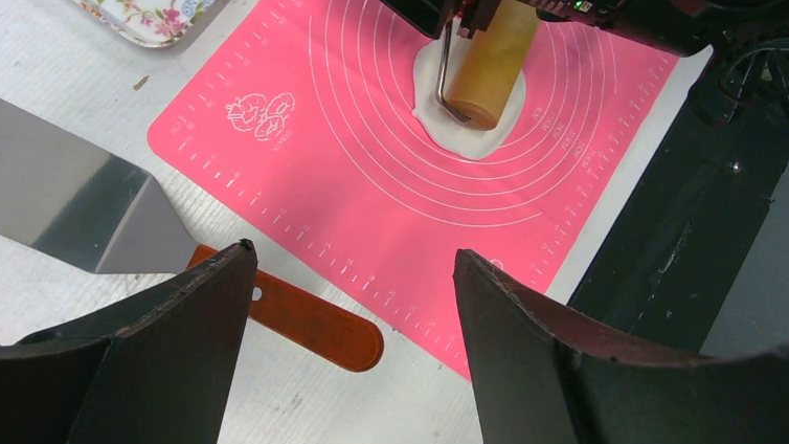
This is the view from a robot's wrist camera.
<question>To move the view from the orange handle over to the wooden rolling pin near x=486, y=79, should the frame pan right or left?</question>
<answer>right</answer>
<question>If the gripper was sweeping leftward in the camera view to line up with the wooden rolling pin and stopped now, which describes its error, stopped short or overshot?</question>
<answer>overshot</answer>
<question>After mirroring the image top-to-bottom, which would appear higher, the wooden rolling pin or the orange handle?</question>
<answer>the orange handle</answer>
